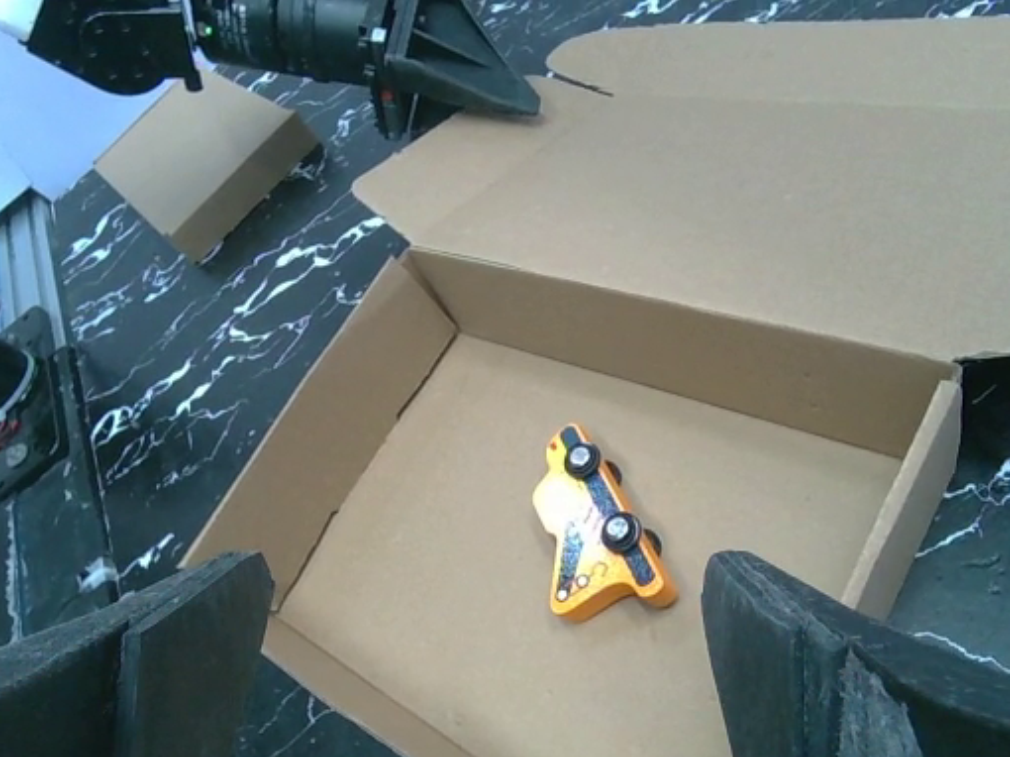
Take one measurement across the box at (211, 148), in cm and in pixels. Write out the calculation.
True span ≈ 12.8 cm
Edge pixels: (143, 215), (263, 99)
Span in the image = sqrt((263 - 143)^2 + (215 - 99)^2) = 167 px
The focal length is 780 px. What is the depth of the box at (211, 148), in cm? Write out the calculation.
Depth = focal length * true span / span in the image = 780 * 12.8 / 167 = 59.8 cm
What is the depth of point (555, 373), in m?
0.38
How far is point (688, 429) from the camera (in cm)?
33.8
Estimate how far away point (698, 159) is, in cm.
37.1
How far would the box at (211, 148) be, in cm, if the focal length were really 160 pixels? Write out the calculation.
Depth = focal length * true span / span in the image = 160 * 12.8 / 167 = 12.3 cm
